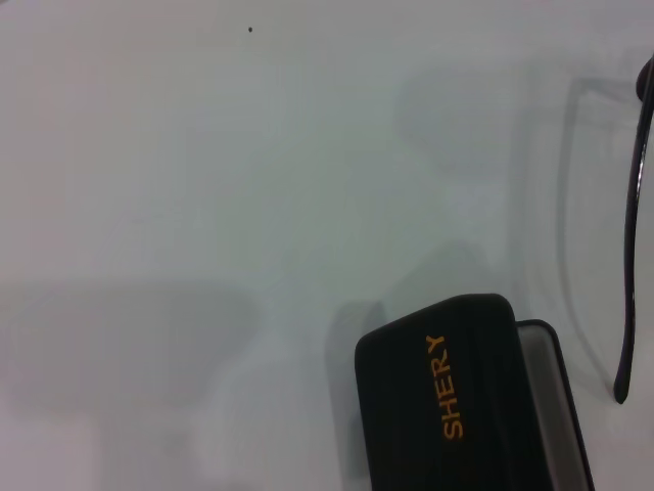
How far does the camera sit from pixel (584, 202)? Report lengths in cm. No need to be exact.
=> ~29cm
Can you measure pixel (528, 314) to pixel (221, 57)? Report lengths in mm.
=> ~181mm
